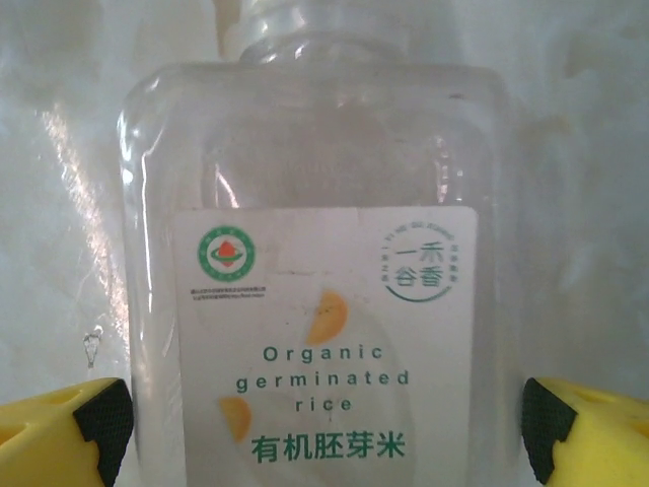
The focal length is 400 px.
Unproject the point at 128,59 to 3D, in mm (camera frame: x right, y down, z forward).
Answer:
(-62, -59, 124)

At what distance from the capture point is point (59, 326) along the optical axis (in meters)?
0.133

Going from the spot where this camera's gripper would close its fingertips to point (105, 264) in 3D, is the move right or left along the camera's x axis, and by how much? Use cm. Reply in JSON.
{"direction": "left", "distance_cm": 7.3}

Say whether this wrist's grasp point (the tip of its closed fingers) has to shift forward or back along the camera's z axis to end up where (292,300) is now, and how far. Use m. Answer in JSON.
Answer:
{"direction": "back", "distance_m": 0.017}

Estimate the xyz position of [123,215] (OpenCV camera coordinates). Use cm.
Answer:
(-6.5, -1.0, 12.9)

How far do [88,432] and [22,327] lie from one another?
7.7 centimetres

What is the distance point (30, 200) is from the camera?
0.420ft

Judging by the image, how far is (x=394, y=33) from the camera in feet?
0.409

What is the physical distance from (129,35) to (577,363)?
0.604 ft

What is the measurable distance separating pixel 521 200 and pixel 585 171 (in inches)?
0.91

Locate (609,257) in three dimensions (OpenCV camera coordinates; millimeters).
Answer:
(97, 3, 134)

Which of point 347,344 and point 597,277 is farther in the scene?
point 597,277

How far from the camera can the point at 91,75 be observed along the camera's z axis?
0.124m

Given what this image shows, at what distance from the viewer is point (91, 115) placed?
0.412 ft

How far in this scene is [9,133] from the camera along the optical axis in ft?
0.412

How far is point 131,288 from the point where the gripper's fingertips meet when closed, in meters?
0.076

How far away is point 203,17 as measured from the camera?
123 millimetres

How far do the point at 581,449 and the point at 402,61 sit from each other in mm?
112

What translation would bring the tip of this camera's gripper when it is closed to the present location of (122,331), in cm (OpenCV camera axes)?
(-6.9, -0.7, 4.0)

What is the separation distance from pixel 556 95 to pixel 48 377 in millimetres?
193

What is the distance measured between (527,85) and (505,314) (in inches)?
2.95

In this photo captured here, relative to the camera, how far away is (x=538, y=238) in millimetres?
133

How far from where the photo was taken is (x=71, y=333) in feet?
0.436

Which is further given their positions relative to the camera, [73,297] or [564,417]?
[73,297]

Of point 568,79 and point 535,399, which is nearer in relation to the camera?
point 535,399
